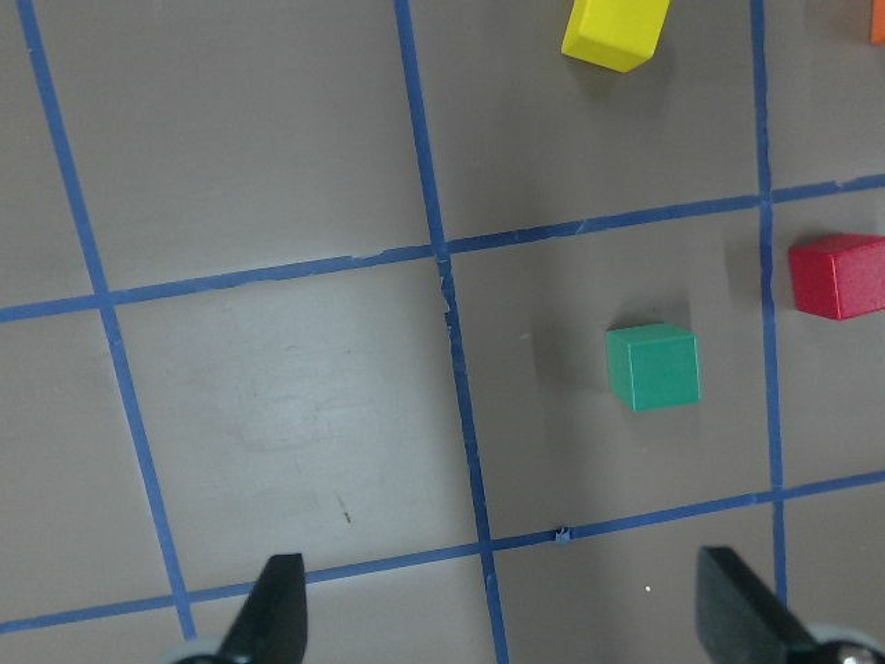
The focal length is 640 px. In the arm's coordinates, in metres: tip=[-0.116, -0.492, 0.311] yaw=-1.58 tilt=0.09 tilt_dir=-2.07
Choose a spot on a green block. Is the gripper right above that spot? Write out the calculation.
Green block: at (653, 358)
Where the gripper would land: (431, 344)
Gap right in the image ~ 0.151 m
Gap up in the image ~ -0.007 m
Image right, in the arm's axes = (cos(yaw), sin(yaw)) = (cos(-1.58), sin(-1.58)) = (-0.009, -1.000)
Image up, in the arm's axes = (-sin(yaw), cos(yaw)) = (1.000, -0.009)
Move = gap right * image right + gap up * image up = 0.151 * (-0.009, -1.000) + (-0.007) * (1.000, -0.009) = (-0.008, -0.151) m
Goal = tip + move = (-0.116, -0.492) + (-0.008, -0.151) = (-0.124, -0.643) m
Distance to move = sqrt((-0.008)**2 + (-0.151)**2) = 0.151 m
Lined up (within 0.02 m)? 0.151 >= 0.02, so no
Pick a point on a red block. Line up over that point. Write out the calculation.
Red block: at (837, 270)
Where the gripper would land: (431, 344)
Gap right in the image ~ 0.279 m
Gap up in the image ~ 0.052 m
Image right, in the arm's axes = (cos(yaw), sin(yaw)) = (cos(-1.58), sin(-1.58)) = (-0.009, -1.000)
Image up, in the arm's axes = (-sin(yaw), cos(yaw)) = (1.000, -0.009)
Move = gap right * image right + gap up * image up = 0.279 * (-0.009, -1.000) + 0.052 * (1.000, -0.009) = (0.049, -0.279) m
Goal = tip + move = (-0.116, -0.492) + (0.049, -0.279) = (-0.067, -0.771) m
Distance to move = sqrt(0.049**2 + (-0.279)**2) = 0.283 m
Lined up before the move (within 0.02 m)? 0.283 >= 0.02, so no
